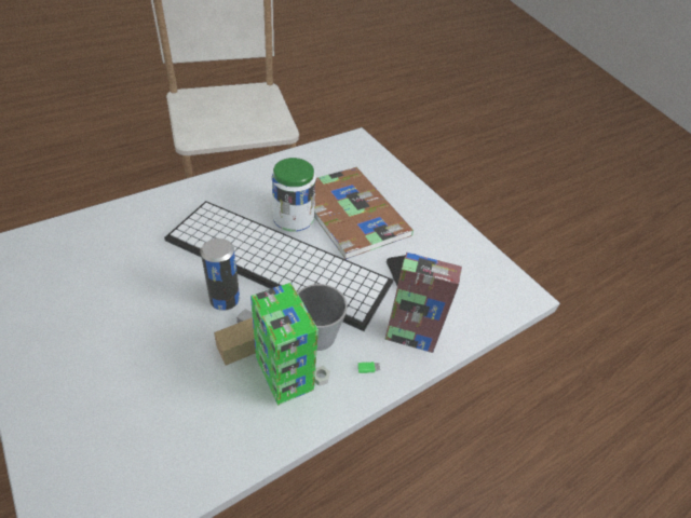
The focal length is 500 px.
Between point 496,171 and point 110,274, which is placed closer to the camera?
point 110,274

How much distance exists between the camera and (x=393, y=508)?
1400mm

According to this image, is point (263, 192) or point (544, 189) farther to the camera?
point (544, 189)

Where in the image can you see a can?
[220, 273]

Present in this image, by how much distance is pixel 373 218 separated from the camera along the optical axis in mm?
1051

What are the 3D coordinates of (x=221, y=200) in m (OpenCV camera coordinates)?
(-0.267, -0.127, 1.078)

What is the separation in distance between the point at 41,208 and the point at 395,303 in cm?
191.4

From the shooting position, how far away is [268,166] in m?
1.172

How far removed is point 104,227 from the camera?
0.995 m

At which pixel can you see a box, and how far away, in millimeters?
(235, 341), 788 millimeters

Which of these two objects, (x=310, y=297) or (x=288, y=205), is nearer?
(x=310, y=297)

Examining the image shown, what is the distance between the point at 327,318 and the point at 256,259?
7.46 inches

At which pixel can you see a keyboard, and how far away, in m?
[283,259], 0.955 m

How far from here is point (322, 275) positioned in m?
0.932

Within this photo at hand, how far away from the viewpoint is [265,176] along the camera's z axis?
45.12 inches

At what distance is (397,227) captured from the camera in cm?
103.8

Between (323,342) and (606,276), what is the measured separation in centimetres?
171.0

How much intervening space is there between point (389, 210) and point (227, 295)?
406 millimetres

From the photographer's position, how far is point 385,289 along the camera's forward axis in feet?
3.029

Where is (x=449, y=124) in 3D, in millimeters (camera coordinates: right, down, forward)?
(590, -762, 2826)
